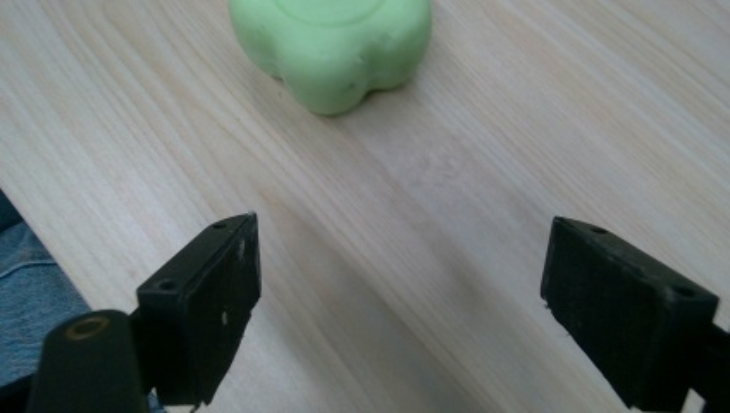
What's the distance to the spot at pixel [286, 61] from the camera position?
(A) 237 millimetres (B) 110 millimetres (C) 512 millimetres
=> B
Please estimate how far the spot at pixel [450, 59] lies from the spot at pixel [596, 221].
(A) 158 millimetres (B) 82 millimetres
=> B
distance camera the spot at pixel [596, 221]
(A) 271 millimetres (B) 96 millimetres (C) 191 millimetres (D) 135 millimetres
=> D
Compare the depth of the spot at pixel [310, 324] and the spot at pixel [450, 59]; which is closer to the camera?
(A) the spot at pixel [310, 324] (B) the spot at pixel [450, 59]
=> A
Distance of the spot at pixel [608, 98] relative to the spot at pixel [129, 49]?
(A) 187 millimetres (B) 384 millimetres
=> A
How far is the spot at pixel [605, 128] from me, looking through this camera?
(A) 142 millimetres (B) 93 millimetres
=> A
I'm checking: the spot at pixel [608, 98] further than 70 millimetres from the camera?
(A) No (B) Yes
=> B
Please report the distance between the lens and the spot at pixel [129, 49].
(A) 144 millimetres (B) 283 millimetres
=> A
